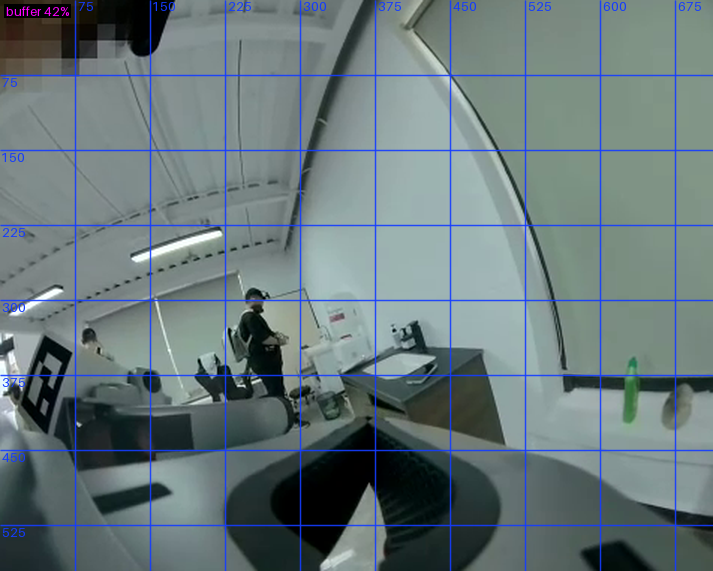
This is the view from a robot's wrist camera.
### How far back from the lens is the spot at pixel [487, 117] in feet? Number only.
2.7

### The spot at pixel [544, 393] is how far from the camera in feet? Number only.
2.3

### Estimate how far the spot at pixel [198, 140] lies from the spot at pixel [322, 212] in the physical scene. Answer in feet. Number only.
4.6

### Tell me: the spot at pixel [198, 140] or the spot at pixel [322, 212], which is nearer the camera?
spot at pixel [198, 140]

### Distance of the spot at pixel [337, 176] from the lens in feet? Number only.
6.3

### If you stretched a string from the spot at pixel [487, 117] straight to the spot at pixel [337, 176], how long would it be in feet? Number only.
4.3

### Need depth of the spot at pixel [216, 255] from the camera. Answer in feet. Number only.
12.9

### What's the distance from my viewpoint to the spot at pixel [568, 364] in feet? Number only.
2.4

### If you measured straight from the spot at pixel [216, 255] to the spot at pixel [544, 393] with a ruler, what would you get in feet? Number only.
15.8

